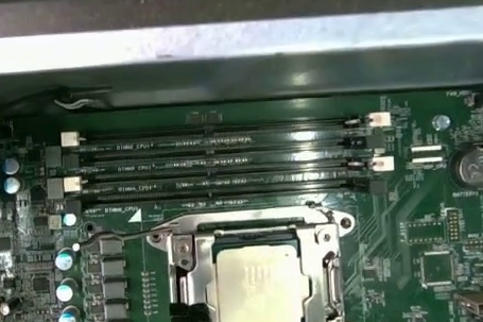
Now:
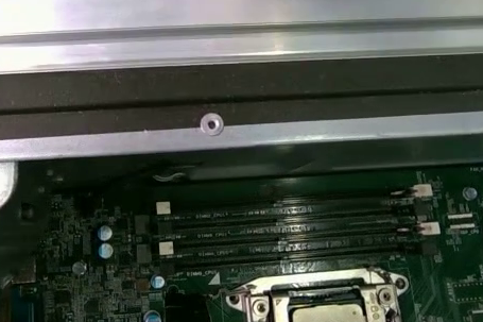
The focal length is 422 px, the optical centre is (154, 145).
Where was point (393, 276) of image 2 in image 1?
[337, 215]
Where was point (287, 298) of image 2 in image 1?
[212, 237]
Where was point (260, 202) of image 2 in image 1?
[191, 132]
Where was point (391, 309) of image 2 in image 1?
[330, 251]
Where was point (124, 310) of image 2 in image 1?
[37, 247]
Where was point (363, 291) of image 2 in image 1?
[300, 231]
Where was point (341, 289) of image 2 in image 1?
[275, 229]
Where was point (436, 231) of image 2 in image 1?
[389, 166]
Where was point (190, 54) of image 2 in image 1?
out of view
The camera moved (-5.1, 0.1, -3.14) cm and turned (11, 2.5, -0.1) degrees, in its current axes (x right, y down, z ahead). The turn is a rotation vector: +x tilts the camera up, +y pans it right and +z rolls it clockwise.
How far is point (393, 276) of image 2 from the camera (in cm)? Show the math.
In image 1: (337, 215)
Lens distortion: small
Without the rotation = (337, 215) rotated by (-11, -2.5, 0.1) degrees = (324, 300)
Disparity in x = 324 - 393 = -69 px
Pixels from centre = 324 - 154 = 170 px
Depth = (focal length * move right - pixels from centre * move ahead) / disparity = (422 * (-5.1) - 170 * (-3.14)) / (-69) = (-2152.2 - (-533.8)) / (-69) = -1618.4 / (-69) = 23.5 cm
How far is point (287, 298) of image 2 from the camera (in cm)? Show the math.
In image 1: (212, 237)
Lens distortion: small
Without the rotation = (212, 237) rotated by (-11, -2.5, 0.1) degrees = (196, 326)
Disparity in x = 196 - 287 = -91 px
Pixels from centre = 196 - 154 = 42 px
Depth = (focal length * move right - pixels from centre * move ahead) / disparity = (422 * (-5.1) - 42 * (-3.14)) / (-91) = (-2152.2 - (-131.88)) / (-91) = -2020.32 / (-91) = 22.2 cm
